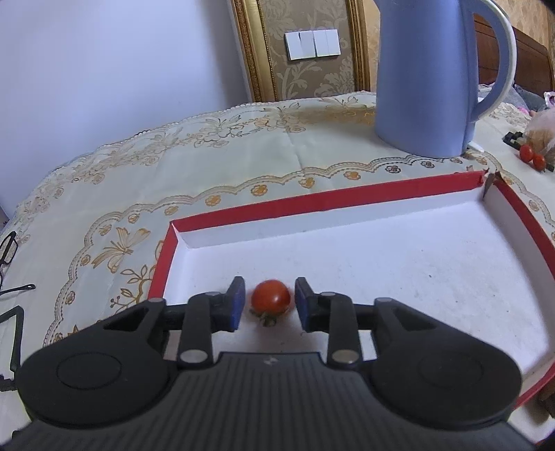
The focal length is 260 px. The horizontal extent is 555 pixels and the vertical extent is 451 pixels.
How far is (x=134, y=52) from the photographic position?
1.969 feet

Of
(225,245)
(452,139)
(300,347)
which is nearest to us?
(300,347)

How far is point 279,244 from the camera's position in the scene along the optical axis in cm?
21.4

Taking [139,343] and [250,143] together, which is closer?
[139,343]

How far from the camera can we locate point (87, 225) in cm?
29.6

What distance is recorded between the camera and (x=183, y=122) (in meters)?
0.512

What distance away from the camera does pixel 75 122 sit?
2.170 ft

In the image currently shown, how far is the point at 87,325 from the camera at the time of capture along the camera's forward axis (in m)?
0.178

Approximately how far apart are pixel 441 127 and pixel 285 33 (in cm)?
58.1

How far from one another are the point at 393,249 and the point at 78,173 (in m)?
0.589

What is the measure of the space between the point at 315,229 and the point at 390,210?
0.228 feet

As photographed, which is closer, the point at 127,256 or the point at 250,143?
the point at 127,256

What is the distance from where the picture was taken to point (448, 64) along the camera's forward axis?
0.201 meters

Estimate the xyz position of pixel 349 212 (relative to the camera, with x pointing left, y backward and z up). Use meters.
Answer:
(-0.066, -0.210, 0.006)

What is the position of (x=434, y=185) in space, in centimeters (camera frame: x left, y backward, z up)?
(-14.8, -19.8, 3.0)

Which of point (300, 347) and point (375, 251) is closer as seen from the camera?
point (300, 347)

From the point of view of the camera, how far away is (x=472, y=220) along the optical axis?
0.191 meters

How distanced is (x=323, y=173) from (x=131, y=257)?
0.225 m

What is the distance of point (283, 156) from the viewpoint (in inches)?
12.78

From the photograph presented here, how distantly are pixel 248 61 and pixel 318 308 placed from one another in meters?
0.730

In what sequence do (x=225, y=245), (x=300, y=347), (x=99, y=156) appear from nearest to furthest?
(x=300, y=347) < (x=225, y=245) < (x=99, y=156)

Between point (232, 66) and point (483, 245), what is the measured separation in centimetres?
80.8

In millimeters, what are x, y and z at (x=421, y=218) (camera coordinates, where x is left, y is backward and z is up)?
(-137, -204, 1)
